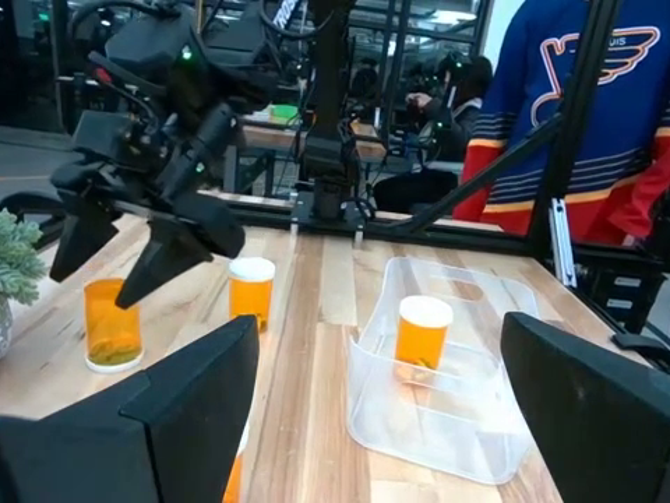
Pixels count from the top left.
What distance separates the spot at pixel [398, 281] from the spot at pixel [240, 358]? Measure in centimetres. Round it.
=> 55
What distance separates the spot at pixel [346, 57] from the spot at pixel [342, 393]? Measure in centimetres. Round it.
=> 46
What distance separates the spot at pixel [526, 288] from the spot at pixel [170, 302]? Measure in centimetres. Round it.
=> 49
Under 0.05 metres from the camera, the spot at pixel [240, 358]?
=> nope
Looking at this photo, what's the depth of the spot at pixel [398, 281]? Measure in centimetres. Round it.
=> 63
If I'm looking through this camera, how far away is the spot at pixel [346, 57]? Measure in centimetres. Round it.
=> 63
